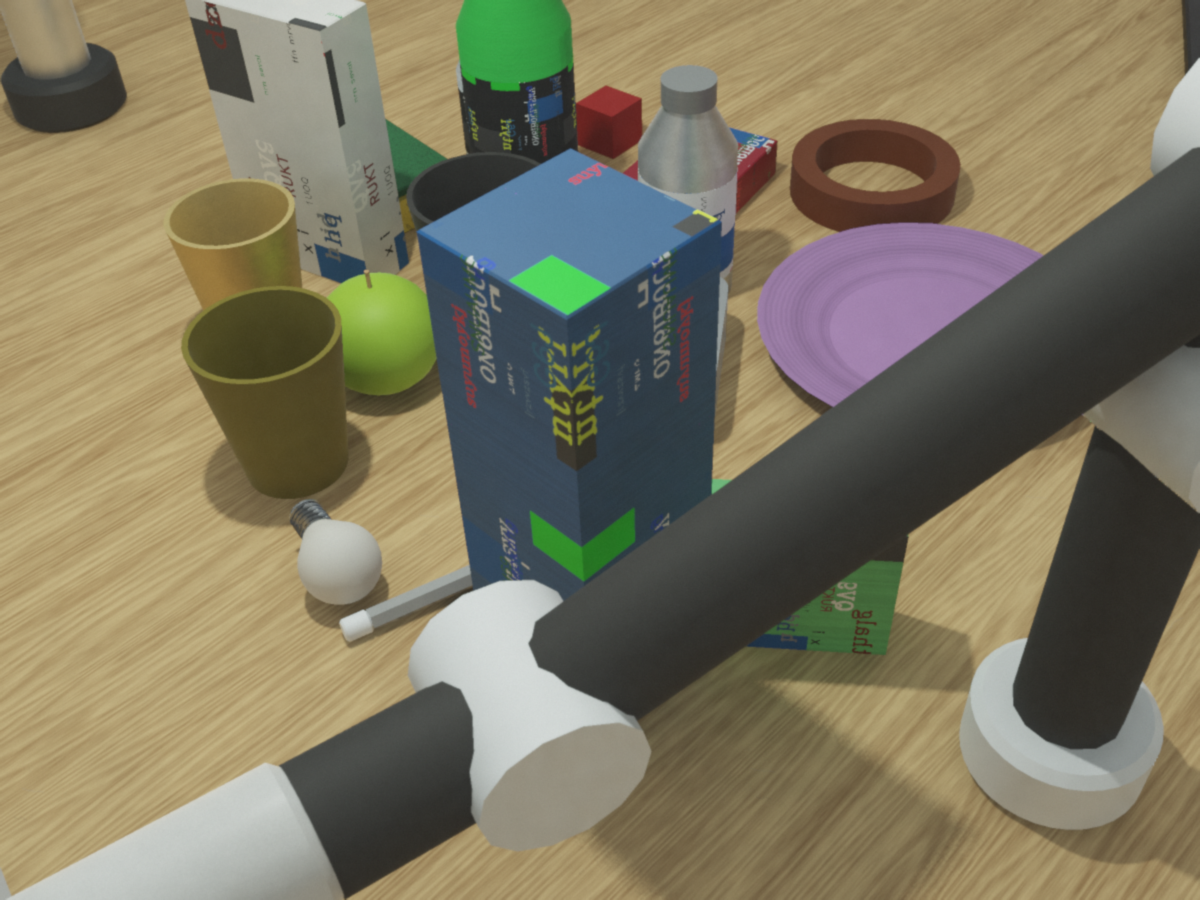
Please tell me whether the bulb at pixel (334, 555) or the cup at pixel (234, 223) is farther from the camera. the cup
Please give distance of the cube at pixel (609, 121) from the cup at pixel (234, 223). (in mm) 269 millimeters
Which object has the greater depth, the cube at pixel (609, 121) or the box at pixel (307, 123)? the cube
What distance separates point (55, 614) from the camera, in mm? 577 millimeters
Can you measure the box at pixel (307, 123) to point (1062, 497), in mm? 441 millimeters
